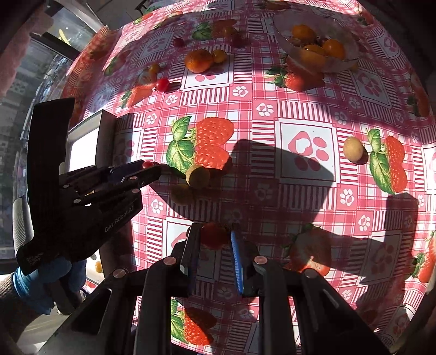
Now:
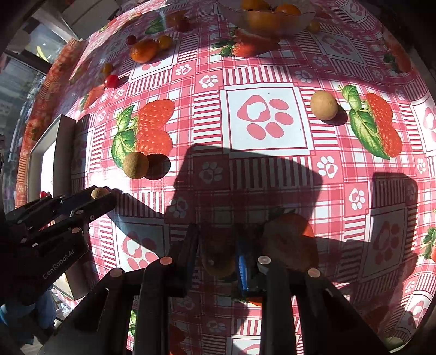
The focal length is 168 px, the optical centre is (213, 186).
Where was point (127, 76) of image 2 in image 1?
[178, 83]
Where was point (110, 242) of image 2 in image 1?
[158, 239]
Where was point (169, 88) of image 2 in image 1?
[227, 107]
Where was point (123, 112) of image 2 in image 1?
[179, 121]
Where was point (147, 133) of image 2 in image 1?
[207, 148]
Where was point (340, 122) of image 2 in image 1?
[362, 162]
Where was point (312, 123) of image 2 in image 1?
[342, 161]
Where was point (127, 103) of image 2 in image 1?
[182, 112]
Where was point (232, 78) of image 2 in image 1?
[285, 111]
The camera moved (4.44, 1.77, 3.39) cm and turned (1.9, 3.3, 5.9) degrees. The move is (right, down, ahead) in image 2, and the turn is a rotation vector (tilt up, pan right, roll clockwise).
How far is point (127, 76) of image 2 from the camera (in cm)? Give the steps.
Match in image 1: (178, 83)
Lens distortion: too large to triangulate
Depth by eye ≈ 17.8 cm
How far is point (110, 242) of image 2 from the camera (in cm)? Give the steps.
Match in image 1: (158, 239)
Lens distortion: too large to triangulate
Depth by eye ≈ 15.8 cm
